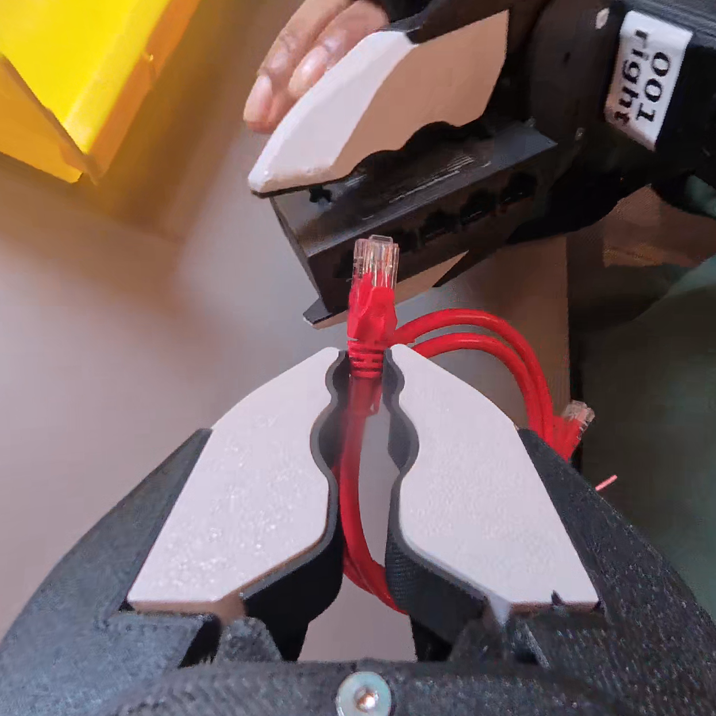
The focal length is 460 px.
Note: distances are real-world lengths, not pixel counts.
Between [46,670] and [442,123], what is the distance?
16.0 centimetres

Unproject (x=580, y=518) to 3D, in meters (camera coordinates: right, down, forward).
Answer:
(0.037, 0.027, 0.074)

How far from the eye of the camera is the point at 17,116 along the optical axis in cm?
19.2

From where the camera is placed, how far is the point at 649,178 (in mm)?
365

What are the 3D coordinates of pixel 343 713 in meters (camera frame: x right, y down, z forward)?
(-0.001, 0.038, 0.047)

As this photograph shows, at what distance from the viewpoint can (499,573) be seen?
0.065 meters

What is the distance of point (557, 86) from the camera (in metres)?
0.171

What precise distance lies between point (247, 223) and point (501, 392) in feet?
0.653

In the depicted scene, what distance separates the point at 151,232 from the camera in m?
0.261

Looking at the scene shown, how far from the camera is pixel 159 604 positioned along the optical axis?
0.202 ft

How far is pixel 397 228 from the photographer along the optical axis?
13.9 cm

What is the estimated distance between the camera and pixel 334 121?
0.127 m

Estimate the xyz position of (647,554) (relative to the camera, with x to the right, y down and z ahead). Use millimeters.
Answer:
(44, 30, 68)

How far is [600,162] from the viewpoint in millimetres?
359
